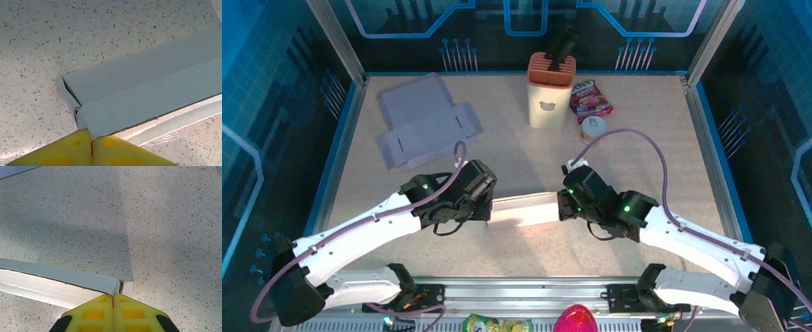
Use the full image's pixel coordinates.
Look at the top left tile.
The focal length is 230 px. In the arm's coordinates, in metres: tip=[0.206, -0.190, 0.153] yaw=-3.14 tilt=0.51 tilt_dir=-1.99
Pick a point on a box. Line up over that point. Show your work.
Box: at (165, 78)
Where the gripper would land: (62, 93)
Error right in the image ≈ 0.044 m
Error up in the image ≈ 0.024 m
Image right, in the arm's axes = (cos(yaw), sin(yaw)) = (cos(-3.14), sin(-3.14)) = (-1.000, -0.002)
Image up, in the arm's axes = (-sin(yaw), cos(yaw)) = (0.002, -1.000)
Move = error right * image right + error up * image up = 0.044 * (-1.000, -0.002) + 0.024 * (0.002, -1.000) = (-0.044, -0.024) m
Target = tip + move = (0.206, -0.190) + (-0.044, -0.024) = (0.162, -0.214) m
Distance to move = sqrt((-0.044)^2 + (-0.024)^2) = 0.050 m
Lined up before moving (within 0.02 m)? 0.050 >= 0.02, so no
